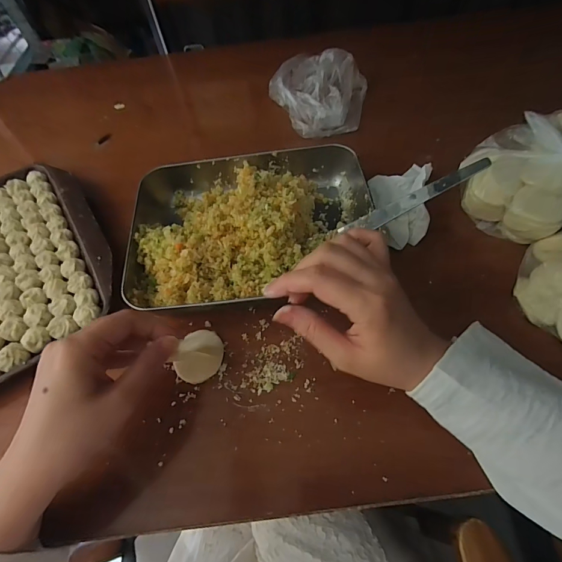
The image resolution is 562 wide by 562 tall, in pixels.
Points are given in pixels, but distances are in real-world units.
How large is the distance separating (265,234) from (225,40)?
2.115 ft

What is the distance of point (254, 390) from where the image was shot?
0.31 m

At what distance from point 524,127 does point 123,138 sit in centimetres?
55.2

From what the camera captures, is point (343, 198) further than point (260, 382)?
Yes

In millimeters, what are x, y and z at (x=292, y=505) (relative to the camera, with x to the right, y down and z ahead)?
(9, 173, 267)

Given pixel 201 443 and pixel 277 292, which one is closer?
pixel 277 292

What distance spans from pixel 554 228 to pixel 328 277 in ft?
0.89

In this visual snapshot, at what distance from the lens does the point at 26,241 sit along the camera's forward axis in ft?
1.35

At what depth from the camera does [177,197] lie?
440 mm

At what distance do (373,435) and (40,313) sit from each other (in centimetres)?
34.3

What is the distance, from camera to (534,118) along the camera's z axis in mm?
381

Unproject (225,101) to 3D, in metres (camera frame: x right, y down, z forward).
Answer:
(-0.137, -0.442, 0.853)

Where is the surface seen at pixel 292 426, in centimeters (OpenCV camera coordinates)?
(1.0, 12.4, 29.5)

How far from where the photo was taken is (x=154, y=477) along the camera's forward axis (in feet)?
0.93

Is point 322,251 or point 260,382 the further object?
point 260,382

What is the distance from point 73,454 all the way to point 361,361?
201 mm

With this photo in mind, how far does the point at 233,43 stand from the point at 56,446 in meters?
0.84

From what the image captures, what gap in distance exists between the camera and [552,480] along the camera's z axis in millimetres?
230

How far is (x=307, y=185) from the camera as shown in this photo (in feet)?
1.41

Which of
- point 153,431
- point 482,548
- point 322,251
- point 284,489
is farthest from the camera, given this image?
point 482,548

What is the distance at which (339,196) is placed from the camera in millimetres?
427

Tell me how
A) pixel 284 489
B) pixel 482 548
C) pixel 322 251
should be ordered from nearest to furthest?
pixel 322 251, pixel 284 489, pixel 482 548

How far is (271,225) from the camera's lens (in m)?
0.35
